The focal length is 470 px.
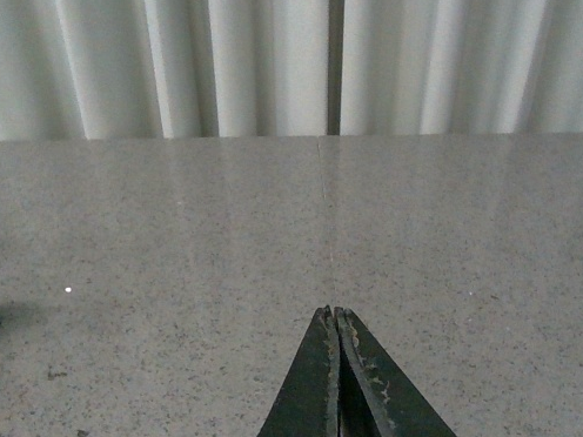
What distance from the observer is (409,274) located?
39.5 cm

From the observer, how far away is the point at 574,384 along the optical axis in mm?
298

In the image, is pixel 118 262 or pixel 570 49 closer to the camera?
pixel 118 262

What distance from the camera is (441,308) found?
1.180ft

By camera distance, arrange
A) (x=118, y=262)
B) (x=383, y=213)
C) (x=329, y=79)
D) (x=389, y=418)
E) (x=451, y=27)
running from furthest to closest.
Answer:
(x=329, y=79) > (x=451, y=27) > (x=383, y=213) > (x=118, y=262) > (x=389, y=418)

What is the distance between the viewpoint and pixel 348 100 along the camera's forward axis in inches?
26.50

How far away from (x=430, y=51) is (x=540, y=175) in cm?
22.1

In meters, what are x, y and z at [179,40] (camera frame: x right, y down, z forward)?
(-0.154, -0.244, 0.634)

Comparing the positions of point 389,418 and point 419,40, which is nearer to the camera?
point 389,418

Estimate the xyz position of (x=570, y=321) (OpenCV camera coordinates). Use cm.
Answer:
(20.5, 7.6, 34.7)

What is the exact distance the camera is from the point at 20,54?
652mm

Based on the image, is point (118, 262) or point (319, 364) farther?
point (118, 262)

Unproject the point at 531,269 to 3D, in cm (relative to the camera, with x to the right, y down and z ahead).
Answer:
(20.4, 4.3, 40.0)

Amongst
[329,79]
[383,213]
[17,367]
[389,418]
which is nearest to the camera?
[389,418]

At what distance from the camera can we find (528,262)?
410mm

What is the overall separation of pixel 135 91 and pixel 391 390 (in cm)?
70.8

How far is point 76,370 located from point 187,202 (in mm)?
234

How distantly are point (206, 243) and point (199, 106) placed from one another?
0.33m

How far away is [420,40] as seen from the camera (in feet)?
2.10

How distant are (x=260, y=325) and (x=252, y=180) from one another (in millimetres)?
246

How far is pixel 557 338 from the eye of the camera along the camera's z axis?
1.090ft

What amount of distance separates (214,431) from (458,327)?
18.7cm

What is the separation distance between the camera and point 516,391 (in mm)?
293
